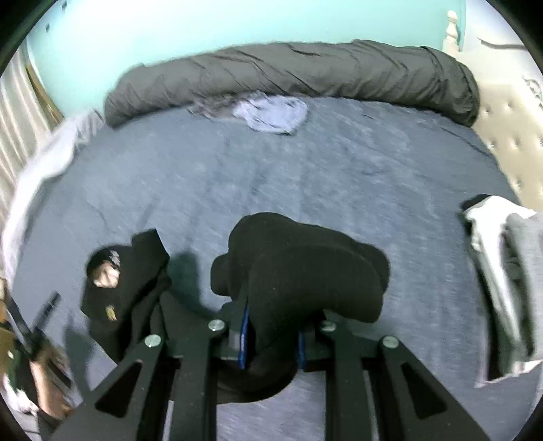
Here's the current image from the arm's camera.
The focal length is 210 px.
**Question:** Is the surface at (x=324, y=109) located more distant from the camera compared to the surface at (x=134, y=285)? Return a boolean.
**Answer:** true

**Question:** How far does the camera sit from the surface at (x=427, y=119)?
**Answer:** 50.1cm

**Question:** The surface at (x=233, y=196) — depth?
**Answer:** 42.3cm

**Question:** camera to the surface at (x=223, y=343) distance pls
**Answer:** 7.2cm

**Question:** In this picture, how far from the camera is the surface at (x=142, y=160)?
**Answer:** 54.5cm

